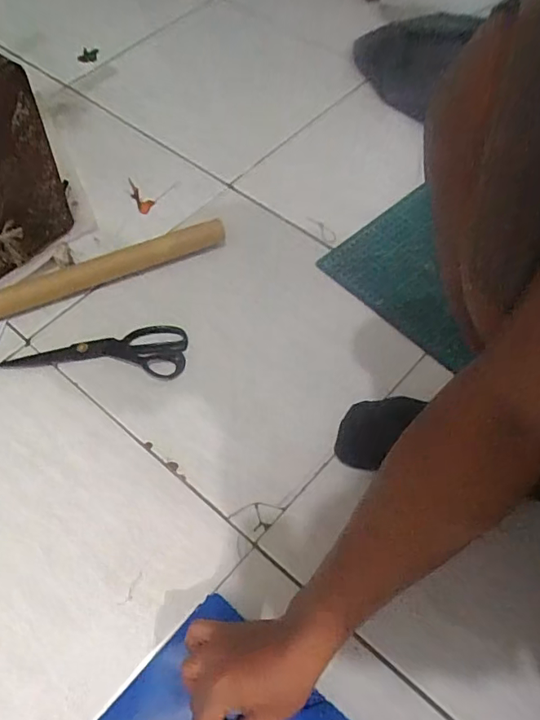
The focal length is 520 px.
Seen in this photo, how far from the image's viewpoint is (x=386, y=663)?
1.583ft

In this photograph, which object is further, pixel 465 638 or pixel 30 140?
pixel 30 140

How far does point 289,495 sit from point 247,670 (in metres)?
0.22

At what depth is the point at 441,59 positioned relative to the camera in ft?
3.40

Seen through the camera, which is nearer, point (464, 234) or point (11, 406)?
point (464, 234)

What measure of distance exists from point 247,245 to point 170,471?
1.182 feet

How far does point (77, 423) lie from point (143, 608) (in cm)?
23.1

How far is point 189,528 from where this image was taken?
53.6 centimetres

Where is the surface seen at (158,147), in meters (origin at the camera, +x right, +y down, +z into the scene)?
(-0.185, -0.340, 0.885)

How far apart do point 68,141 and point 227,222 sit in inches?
11.59

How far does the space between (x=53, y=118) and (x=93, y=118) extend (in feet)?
0.21

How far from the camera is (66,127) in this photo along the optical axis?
868mm

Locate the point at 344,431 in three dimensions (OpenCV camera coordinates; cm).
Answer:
(8.6, 8.6, 61.4)

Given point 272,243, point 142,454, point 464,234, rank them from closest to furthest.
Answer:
point 464,234, point 142,454, point 272,243

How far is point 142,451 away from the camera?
584 millimetres

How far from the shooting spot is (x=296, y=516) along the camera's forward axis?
21.90 inches

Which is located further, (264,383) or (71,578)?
(264,383)

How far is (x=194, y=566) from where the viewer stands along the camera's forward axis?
20.26 inches

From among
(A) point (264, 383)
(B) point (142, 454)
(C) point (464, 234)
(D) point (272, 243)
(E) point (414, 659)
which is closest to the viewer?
(C) point (464, 234)

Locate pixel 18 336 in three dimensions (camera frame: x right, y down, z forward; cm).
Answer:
(-33.1, -3.0, 66.1)

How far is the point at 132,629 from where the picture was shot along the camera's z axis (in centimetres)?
47.3

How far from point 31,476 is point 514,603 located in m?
0.52

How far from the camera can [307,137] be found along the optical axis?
3.075 ft
